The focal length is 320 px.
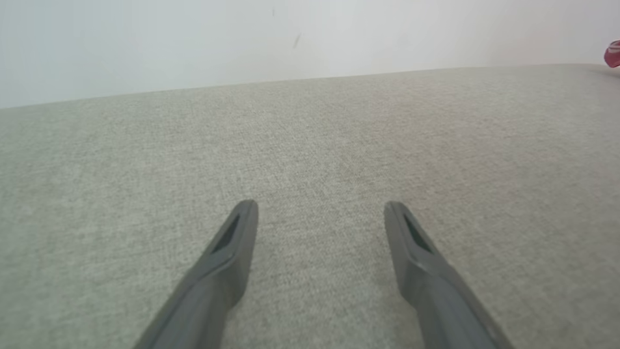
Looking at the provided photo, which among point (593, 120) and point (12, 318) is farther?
point (593, 120)

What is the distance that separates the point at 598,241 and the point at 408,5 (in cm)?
48.8

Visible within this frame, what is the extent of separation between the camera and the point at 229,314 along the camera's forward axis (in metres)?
0.088

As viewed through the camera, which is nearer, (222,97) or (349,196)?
(349,196)

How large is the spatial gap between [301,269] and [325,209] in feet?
0.097

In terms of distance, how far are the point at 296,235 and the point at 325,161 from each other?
5.1 cm

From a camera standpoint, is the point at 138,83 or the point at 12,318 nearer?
the point at 12,318

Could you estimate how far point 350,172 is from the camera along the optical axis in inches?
5.72

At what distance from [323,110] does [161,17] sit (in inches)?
12.15

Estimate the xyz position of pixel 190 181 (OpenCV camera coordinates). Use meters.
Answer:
(-0.051, 0.003, 0.136)

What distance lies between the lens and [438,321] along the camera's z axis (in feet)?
0.239

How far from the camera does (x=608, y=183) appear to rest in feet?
0.483

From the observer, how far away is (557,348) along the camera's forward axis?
84 mm

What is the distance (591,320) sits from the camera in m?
0.091

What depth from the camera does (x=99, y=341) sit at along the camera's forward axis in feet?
0.263

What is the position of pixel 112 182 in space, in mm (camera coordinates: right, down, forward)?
(-84, 3, 134)

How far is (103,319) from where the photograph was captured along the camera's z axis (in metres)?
0.085
